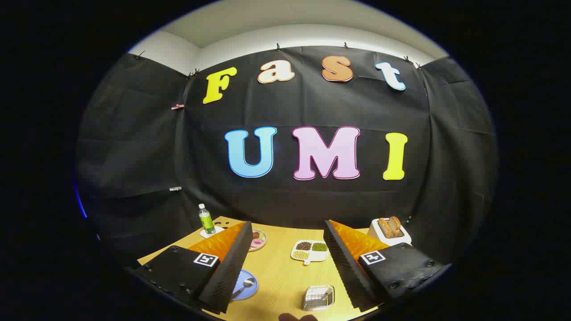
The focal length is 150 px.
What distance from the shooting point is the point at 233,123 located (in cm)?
85.5

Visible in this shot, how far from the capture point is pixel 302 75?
742mm

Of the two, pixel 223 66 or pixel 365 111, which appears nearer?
pixel 365 111

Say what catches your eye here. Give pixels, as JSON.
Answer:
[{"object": "table", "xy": [281, 276]}, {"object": "blue plate", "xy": [250, 291]}]

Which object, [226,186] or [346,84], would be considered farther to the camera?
[226,186]

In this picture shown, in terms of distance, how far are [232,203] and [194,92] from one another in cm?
111.6

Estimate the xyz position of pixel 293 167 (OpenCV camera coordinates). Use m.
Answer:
(0.024, 0.009, 0.804)

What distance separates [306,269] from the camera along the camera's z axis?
0.421m

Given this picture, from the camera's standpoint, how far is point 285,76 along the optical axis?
0.767 m

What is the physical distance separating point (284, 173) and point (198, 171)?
670mm

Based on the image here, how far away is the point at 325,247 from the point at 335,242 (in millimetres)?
580

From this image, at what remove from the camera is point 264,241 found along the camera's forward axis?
61.3 cm

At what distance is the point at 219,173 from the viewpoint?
906mm

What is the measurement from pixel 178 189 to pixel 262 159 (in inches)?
30.68

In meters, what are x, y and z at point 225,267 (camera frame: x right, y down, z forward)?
(-0.040, 0.072, 0.063)

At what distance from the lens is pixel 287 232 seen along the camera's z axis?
0.743 meters

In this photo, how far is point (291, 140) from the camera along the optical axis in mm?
793
